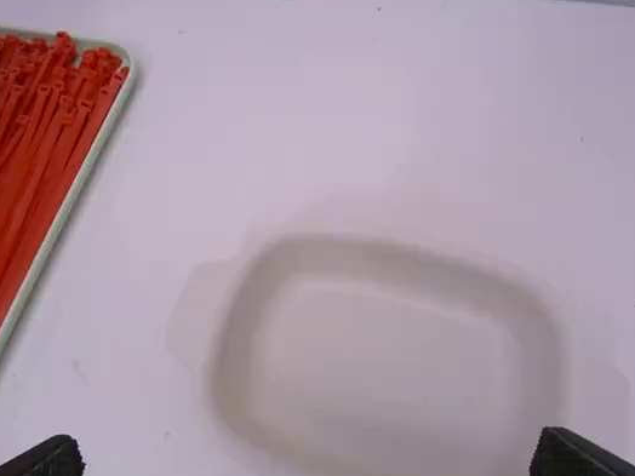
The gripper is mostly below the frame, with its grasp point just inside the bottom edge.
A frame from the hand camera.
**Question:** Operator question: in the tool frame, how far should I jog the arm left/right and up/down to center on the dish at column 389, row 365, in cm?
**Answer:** Right 4.9 centimeters, down 9.5 centimeters.

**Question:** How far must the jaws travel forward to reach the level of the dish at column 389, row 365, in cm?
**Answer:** 16.6 centimeters.

